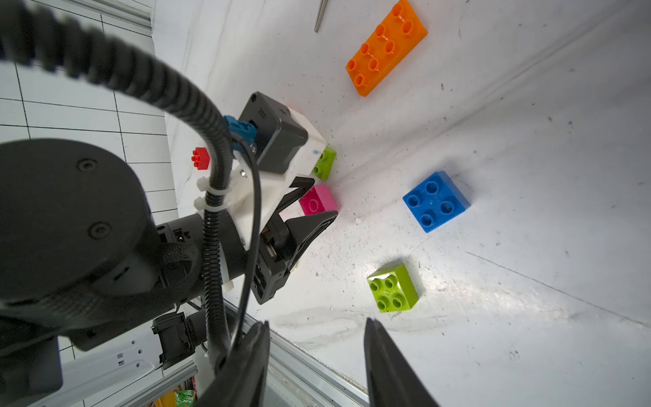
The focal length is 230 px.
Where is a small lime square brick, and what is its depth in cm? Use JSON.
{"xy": [390, 282], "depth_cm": 19.9}
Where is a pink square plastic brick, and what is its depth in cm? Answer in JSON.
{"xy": [317, 201], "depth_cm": 24.4}
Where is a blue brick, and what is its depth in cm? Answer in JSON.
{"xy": [435, 201], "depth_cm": 16.6}
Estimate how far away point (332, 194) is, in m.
0.256
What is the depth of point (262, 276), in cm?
18.6
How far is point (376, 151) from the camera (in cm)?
21.3
